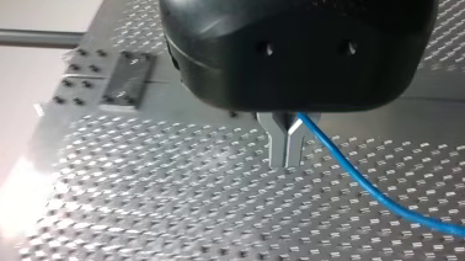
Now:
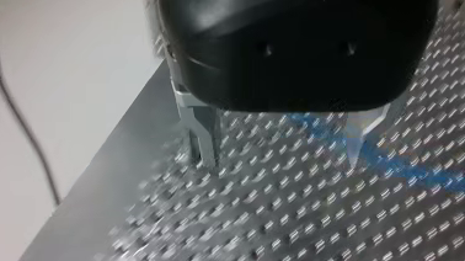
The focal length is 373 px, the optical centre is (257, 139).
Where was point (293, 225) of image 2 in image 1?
out of view
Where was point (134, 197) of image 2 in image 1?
out of view
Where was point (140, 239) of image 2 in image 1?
out of view
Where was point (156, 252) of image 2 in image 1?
out of view
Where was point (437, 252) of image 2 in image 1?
out of view
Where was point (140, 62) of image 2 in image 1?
out of view
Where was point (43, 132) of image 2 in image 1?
out of view
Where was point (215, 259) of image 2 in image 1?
out of view
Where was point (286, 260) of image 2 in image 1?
out of view
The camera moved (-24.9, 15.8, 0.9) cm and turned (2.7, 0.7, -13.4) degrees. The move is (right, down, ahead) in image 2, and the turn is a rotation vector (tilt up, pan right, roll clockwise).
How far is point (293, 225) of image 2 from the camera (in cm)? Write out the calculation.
In image 1: out of view, so can't triangulate
Depth ≈ 28.7 cm
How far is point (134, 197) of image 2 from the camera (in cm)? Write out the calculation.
In image 1: out of view, so can't triangulate
Depth ≈ 29.1 cm
